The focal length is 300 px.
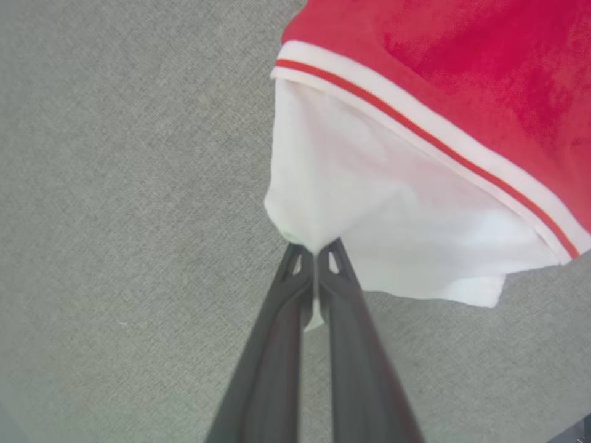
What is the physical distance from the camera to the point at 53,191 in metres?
0.208

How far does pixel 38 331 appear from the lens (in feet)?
0.765

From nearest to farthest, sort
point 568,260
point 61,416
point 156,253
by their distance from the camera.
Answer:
point 568,260 → point 156,253 → point 61,416

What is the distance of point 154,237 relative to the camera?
0.614ft

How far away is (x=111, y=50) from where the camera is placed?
18.3 cm

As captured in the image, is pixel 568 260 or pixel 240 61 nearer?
pixel 568 260

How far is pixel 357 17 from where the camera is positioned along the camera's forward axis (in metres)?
0.131

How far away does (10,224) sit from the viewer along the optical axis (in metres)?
0.226

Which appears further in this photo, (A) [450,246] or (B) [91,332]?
(B) [91,332]

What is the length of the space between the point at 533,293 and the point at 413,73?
125mm

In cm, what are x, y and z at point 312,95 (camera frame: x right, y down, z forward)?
(0.8, -5.8, 13.7)

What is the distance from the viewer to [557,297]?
137mm

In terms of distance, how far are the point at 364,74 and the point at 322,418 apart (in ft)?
0.621

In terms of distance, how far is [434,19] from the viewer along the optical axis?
12.7cm

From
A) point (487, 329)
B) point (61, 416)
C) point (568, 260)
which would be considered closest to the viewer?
point (568, 260)

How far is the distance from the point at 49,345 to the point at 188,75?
0.215m

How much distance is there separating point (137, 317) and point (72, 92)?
146 millimetres

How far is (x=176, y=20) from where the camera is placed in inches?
6.60

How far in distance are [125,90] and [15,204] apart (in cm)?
12.2

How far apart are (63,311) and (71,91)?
0.476 feet

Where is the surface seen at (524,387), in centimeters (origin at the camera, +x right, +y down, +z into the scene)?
(12.6, 9.2, 15.0)

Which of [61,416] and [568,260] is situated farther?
[61,416]

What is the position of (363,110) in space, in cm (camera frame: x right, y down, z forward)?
(3.1, -5.1, 13.4)
